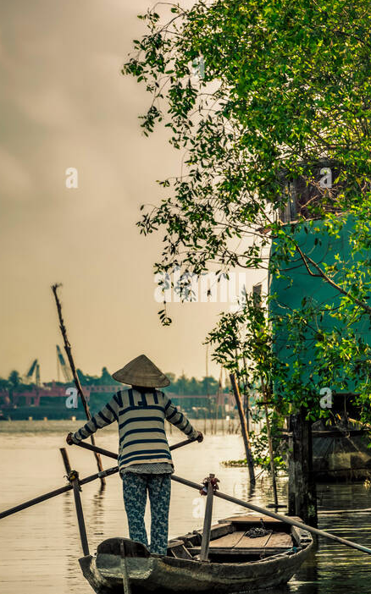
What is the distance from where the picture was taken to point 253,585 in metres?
15.3

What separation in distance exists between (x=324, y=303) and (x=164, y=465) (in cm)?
1377

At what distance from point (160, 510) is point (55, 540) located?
1138 centimetres

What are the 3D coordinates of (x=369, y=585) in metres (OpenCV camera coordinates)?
(2.55, 3.99, 16.48)

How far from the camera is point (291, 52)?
62.7 ft

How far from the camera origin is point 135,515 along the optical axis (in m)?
14.3

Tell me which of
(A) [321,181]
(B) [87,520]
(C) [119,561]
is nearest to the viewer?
(C) [119,561]

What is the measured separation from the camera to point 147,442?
46.2ft

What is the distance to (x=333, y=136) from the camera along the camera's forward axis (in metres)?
19.1

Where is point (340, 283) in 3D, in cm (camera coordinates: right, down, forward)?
(325, -29, 2506)

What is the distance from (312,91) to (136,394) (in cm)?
756

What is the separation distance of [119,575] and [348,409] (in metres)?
18.4

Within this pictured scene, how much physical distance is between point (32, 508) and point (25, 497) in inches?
166

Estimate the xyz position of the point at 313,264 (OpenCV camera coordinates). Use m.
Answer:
(2.23, -0.57, 20.87)

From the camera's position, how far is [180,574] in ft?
46.6

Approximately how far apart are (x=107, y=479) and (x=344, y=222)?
3501 centimetres

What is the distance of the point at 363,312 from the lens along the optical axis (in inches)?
784

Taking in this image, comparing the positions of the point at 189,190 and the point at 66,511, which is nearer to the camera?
the point at 189,190

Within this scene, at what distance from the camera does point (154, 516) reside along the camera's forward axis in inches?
574

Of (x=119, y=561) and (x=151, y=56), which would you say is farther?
(x=151, y=56)

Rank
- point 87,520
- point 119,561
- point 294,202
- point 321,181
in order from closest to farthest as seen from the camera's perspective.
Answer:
point 119,561 < point 321,181 < point 294,202 < point 87,520

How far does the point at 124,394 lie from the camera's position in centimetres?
1415

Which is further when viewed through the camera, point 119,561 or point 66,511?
point 66,511
